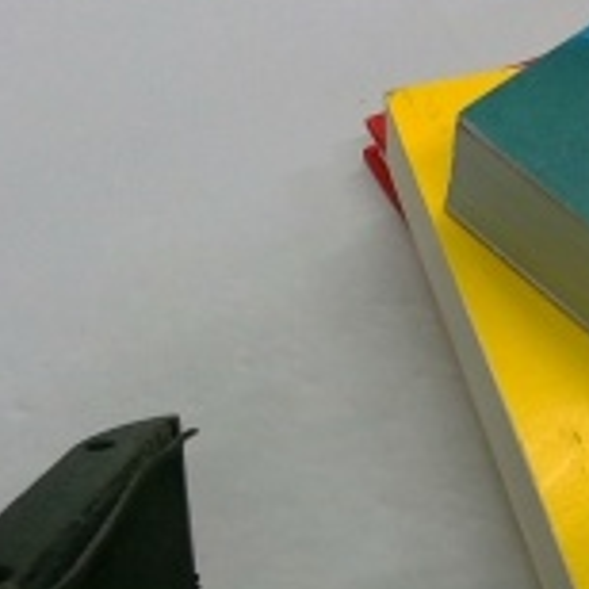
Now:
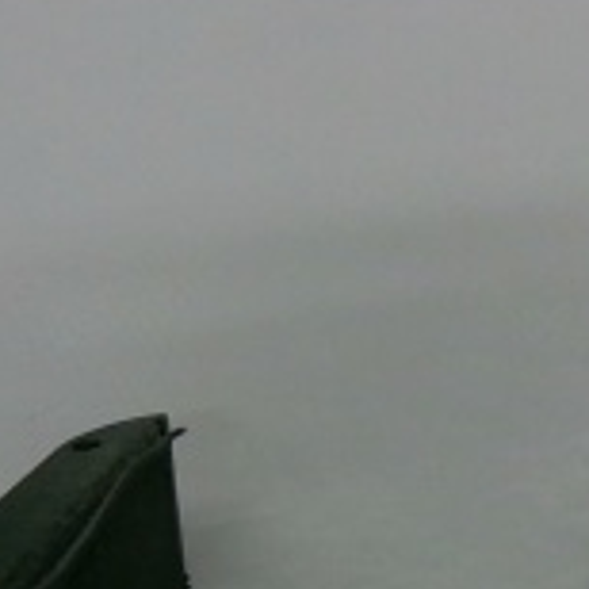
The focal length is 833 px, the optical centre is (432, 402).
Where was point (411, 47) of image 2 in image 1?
out of view
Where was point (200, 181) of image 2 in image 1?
out of view
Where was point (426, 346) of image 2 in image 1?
out of view
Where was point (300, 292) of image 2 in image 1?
out of view
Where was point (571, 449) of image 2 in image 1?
out of view
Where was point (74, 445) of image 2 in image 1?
on the gripper
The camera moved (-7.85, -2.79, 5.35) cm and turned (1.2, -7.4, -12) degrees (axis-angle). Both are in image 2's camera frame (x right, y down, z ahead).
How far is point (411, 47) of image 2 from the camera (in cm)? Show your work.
Same point in image 1: out of view, so can't triangulate
Depth ≈ 15.2 cm
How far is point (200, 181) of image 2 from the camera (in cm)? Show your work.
Same point in image 1: out of view, so can't triangulate
Depth ≈ 13.6 cm
